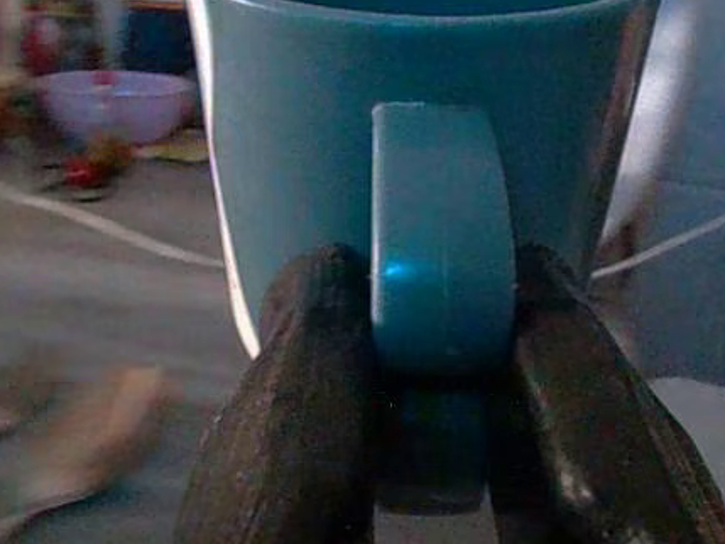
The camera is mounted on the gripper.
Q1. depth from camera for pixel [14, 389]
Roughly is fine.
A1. Close to 0.29 m.

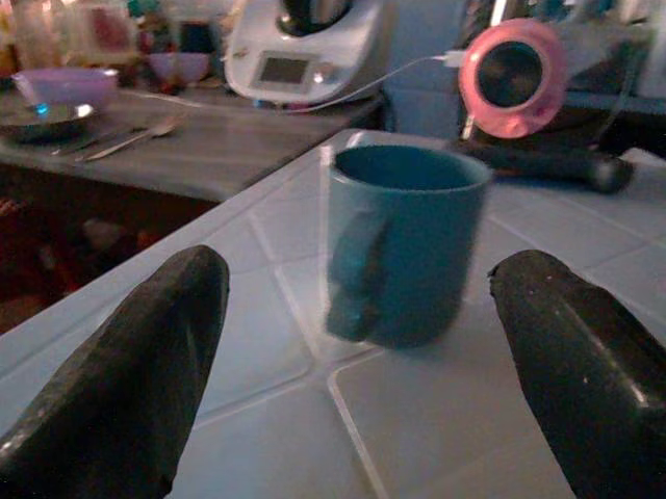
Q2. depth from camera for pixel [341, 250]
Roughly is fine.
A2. Close to 0.18 m.

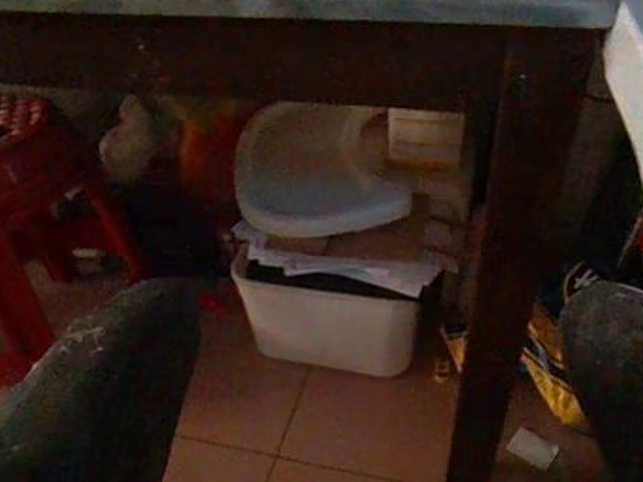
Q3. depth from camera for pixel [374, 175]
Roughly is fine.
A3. Close to 0.98 m.

